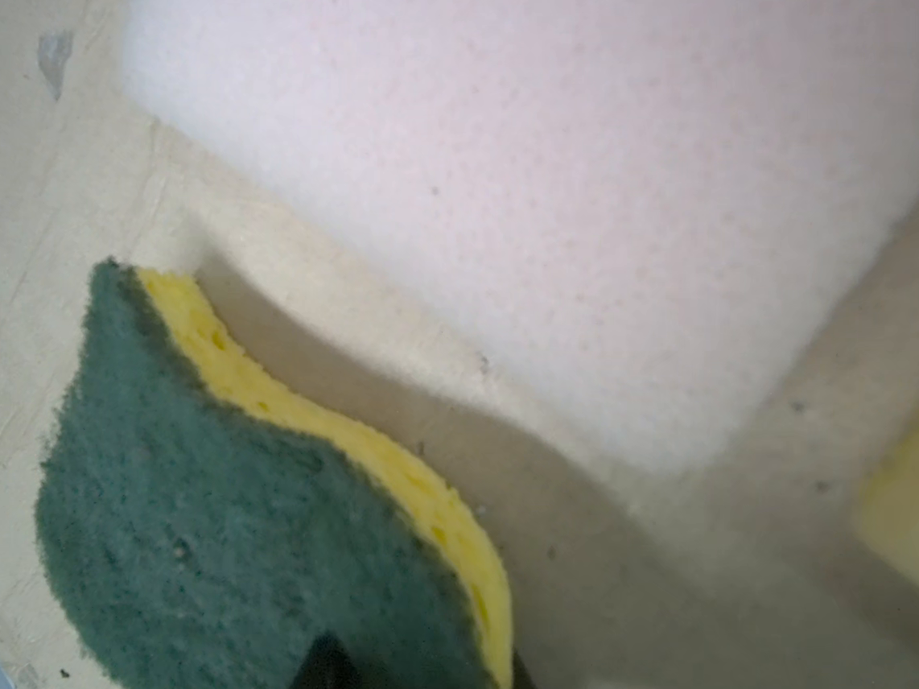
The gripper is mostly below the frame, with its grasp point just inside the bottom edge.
alignment offset from the gripper's centerline to the sponge near [241, 522]: Left: 3 centimeters / up: 2 centimeters
camera-to-sponge near [241, 522] distance: 10 centimeters
